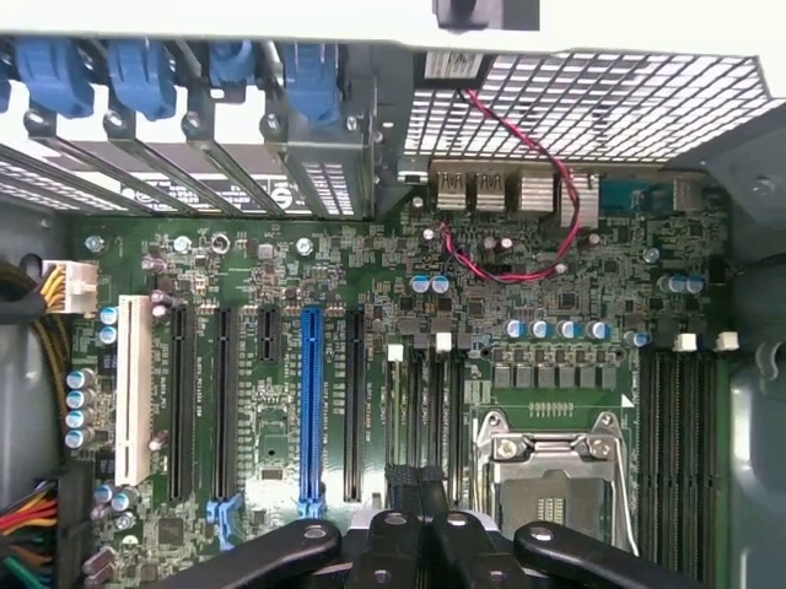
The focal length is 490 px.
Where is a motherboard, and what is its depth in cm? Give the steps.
Position in the image: (317, 355)
Edges: (87, 386), (718, 379)
Apparent size = sqrt((718 - 87)**2 + (386 - 379)**2) = 631 px
Real size ~ 30.9 cm
Distance from the camera = focal length * real size / apparent size = 490 * 30.9 / 631 = 24.0 cm
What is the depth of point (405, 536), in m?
0.092
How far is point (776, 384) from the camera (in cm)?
22.0
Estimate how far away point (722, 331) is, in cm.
24.3
